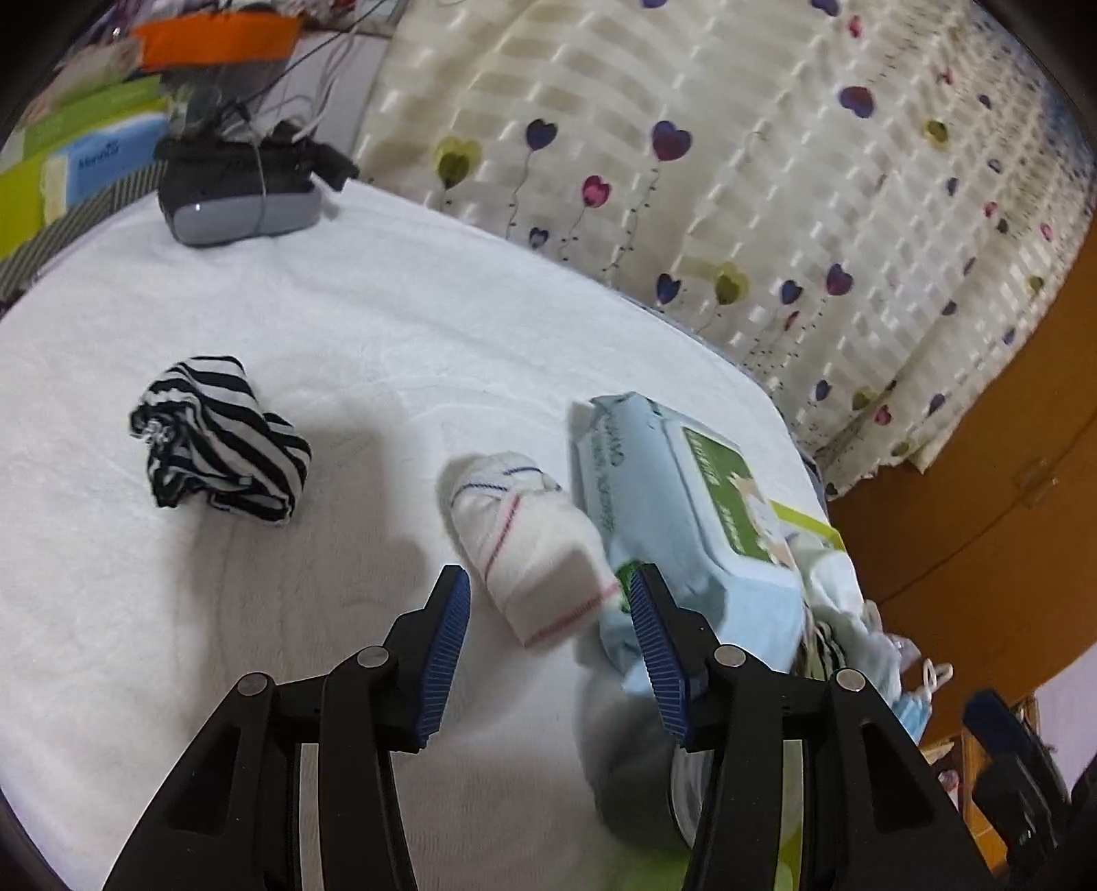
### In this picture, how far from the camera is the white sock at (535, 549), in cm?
Roughly 14.6 cm.

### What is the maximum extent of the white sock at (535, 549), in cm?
Roughly 7.4 cm.

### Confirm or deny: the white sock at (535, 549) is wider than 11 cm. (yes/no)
No.

